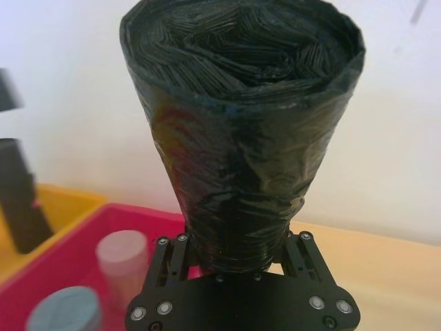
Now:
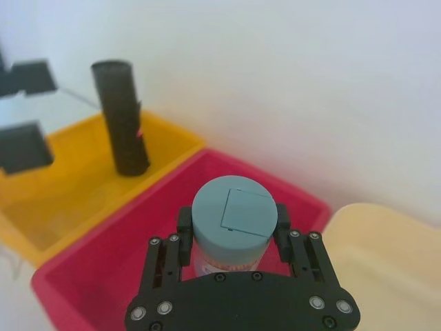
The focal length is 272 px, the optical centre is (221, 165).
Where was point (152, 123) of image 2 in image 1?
[49, 192]
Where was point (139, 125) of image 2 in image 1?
[34, 196]
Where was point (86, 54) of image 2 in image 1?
out of view
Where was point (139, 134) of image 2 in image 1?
[35, 204]
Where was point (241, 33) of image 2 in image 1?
[118, 100]
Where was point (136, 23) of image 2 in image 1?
[23, 106]
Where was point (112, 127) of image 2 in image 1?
[3, 203]
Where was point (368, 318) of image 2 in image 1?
hidden
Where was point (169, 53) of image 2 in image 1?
[60, 127]
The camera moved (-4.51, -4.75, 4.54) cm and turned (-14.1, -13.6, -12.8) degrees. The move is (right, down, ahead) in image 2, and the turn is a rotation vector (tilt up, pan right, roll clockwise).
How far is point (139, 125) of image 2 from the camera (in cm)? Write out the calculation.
Same point in image 1: (34, 196)
Lens distortion: small
Without the rotation = (34, 196) rotated by (14.1, 13.6, 12.8) degrees = (120, 98)
Parallax in y = 98 - 125 = -27 px
Pixels from centre = 98 - 165 = -67 px
Depth = (focal length × move down - pixels from centre × move ahead) / parallax = (272 × (-4.75) - (-67) × 4.54) / (-27) = (-1292 - (-304.18)) / (-27) = -987.82 / (-27) = 36.6 cm
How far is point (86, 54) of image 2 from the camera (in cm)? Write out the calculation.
Same point in image 1: out of view, so can't triangulate
Depth by eye ≈ 50.2 cm
